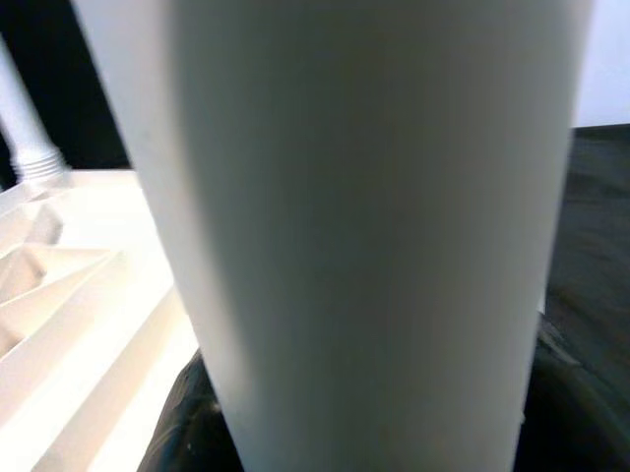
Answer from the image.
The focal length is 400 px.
At what distance from the camera does the surface at column 475, row 278 appear? -> about 5.3 centimeters
Depth of the surface at column 182, row 116 from the viewer? -> about 4.7 centimeters
From the camera's point of view, how much farther is the surface at column 19, row 256 than the surface at column 568, row 387? -> about 26.4 centimeters
How much distance separates the camera from the surface at column 531, row 97? -> about 4.7 centimeters
What distance separates the surface at column 75, row 230 from the camera? -> about 36.5 centimeters
So how far away from us is the surface at column 368, row 359 in this picture? -> about 5.5 centimeters
Taking depth into account, what's the distance between the surface at column 19, row 256 and the surface at column 368, row 359? -> about 36.9 centimeters
